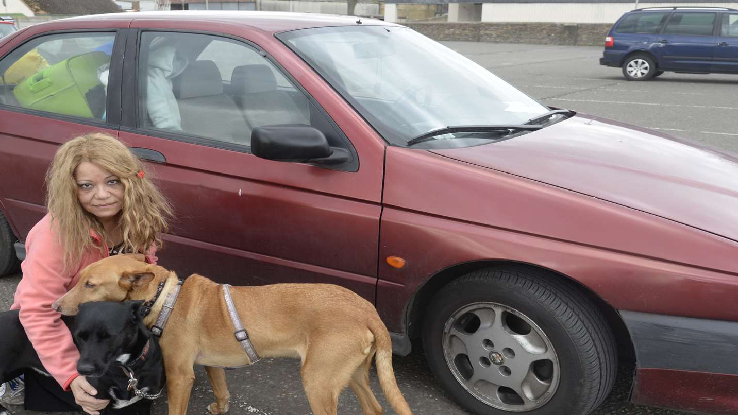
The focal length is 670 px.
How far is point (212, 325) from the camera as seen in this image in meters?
2.49

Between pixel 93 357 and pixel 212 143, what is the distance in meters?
1.20

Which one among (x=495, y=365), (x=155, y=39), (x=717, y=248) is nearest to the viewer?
(x=717, y=248)

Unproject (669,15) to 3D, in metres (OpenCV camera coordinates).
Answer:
(6.81, -4.35, 15.81)

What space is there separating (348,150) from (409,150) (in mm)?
248

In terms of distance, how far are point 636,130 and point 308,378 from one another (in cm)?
220

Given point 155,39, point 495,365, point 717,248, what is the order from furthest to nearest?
point 155,39
point 495,365
point 717,248

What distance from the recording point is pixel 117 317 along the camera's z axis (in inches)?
85.2

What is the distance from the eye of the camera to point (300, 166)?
9.14 ft

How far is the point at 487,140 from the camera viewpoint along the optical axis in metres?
2.96

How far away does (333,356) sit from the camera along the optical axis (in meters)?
2.30

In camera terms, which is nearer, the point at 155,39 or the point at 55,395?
the point at 55,395

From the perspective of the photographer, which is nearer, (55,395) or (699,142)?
(55,395)

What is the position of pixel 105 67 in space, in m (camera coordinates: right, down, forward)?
(-1.34, -0.72, 3.37)

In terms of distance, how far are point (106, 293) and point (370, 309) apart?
0.94m

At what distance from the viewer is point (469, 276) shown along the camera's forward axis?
2585 mm

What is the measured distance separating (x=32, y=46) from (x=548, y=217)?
301 cm

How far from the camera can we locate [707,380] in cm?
233

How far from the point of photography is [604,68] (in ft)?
66.5

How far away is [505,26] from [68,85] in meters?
35.4

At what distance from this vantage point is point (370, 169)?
8.78 ft

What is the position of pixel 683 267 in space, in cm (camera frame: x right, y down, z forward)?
(103, 20, 226)

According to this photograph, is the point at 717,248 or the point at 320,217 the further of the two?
the point at 320,217
